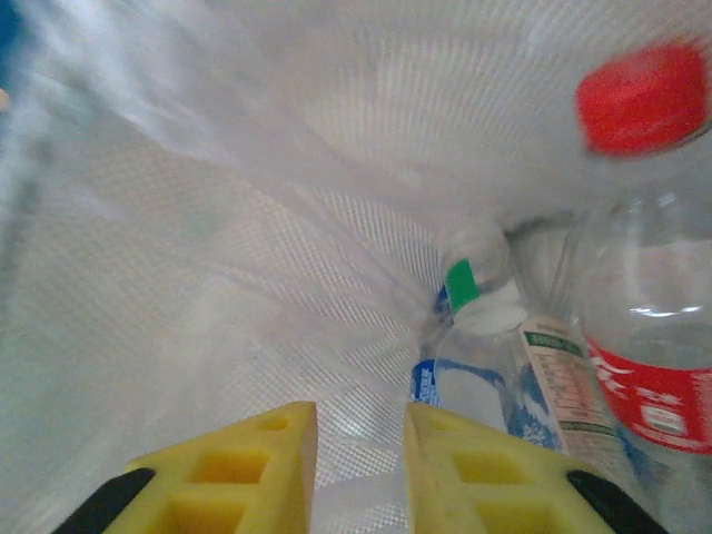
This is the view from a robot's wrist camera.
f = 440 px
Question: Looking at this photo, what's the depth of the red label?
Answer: Approximately 141 millimetres.

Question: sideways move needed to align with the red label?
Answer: Looks like 98 millimetres to the right.

